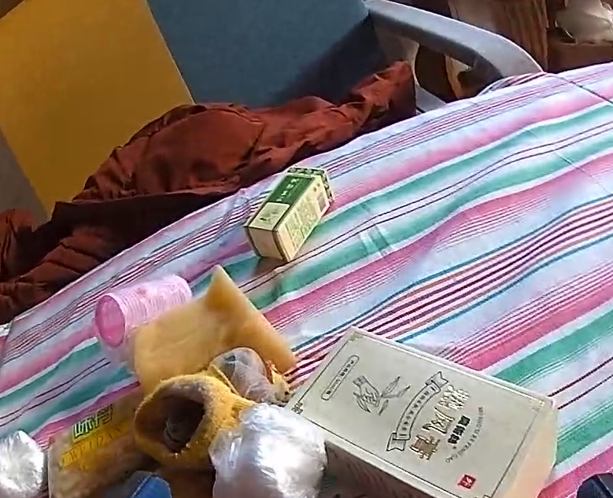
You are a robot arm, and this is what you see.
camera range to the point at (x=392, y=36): 0.90 m
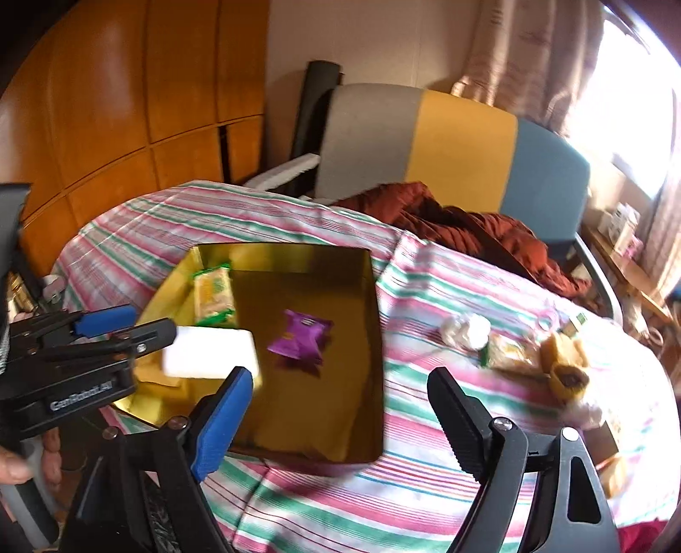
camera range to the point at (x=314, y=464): 0.16 m
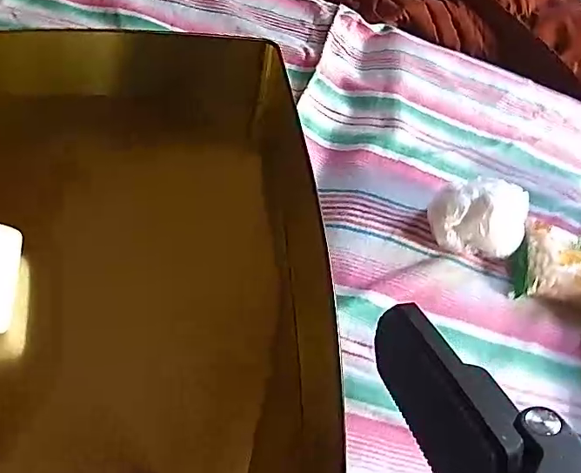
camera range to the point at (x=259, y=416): 0.24 m
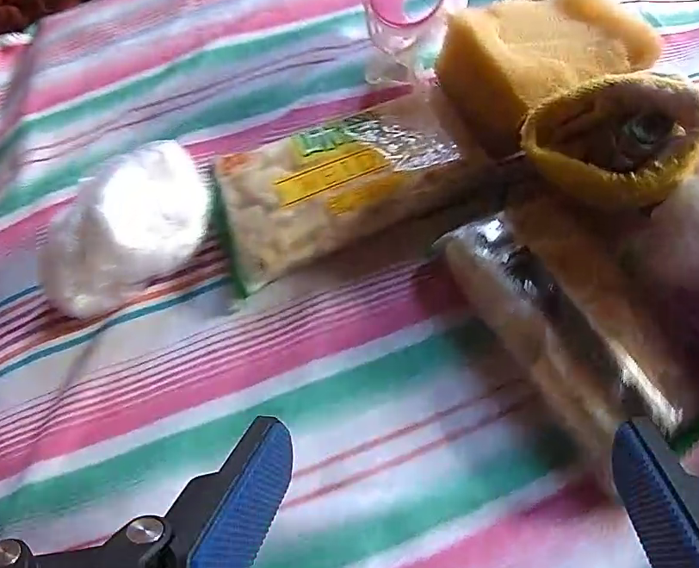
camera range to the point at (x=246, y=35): 0.25 m
